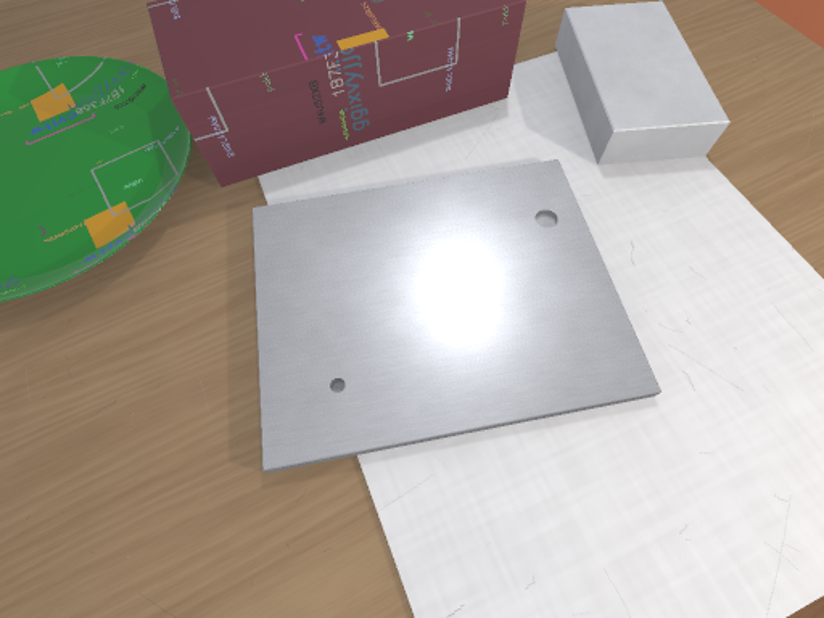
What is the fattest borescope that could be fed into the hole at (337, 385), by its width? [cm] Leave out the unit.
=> 0.8
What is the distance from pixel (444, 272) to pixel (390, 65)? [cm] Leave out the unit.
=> 12.9
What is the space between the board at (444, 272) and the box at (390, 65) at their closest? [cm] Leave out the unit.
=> 3.1
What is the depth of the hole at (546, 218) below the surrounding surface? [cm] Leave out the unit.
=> 0.4
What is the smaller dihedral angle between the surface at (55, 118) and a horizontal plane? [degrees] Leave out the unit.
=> 0
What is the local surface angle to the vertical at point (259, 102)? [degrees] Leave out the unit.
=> 0
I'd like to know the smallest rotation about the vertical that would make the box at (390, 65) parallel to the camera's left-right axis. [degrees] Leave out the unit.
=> 22
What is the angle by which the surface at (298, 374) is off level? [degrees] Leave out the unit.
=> 0
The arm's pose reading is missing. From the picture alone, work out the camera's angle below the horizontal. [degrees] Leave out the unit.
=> 64
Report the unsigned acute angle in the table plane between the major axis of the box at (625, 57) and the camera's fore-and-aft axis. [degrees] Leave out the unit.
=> 3
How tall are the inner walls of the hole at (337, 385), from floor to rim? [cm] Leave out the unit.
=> 0.7
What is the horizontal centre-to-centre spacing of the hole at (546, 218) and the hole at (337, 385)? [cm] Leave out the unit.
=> 15.6
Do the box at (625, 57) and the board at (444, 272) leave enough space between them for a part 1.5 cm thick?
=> Yes.
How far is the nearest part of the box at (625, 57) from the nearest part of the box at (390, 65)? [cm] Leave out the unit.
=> 4.7
